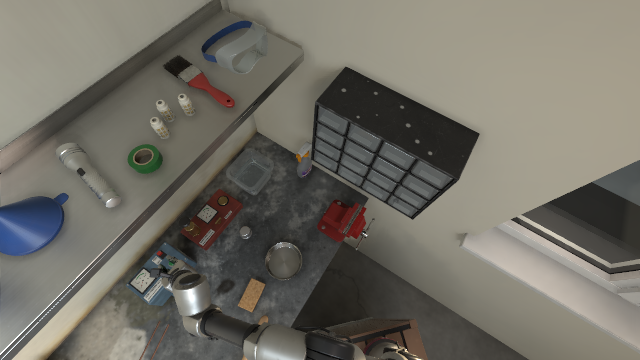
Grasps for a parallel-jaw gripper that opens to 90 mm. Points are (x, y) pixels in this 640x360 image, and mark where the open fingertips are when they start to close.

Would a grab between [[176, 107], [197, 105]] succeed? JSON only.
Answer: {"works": true}

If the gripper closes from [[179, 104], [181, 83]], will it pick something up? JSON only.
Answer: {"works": false, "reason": "finger_hits_object"}

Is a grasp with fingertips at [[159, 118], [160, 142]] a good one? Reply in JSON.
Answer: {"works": true}

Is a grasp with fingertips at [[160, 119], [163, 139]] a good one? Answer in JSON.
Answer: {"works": true}

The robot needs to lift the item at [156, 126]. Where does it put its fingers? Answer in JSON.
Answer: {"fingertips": [[159, 142], [161, 117]]}

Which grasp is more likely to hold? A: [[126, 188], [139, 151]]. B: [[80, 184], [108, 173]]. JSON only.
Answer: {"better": "B", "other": "misses"}

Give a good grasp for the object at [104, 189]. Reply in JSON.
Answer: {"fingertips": [[81, 186], [106, 170]]}

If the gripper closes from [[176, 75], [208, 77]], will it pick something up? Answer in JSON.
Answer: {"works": false, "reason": "too_narrow"}

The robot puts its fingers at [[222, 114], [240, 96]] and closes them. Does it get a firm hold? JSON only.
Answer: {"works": false, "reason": "off_balance"}

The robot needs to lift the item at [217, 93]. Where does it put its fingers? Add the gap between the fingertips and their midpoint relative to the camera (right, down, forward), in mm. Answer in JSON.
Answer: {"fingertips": [[189, 90], [210, 75]], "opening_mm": 69, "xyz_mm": [-303, -245, 712]}

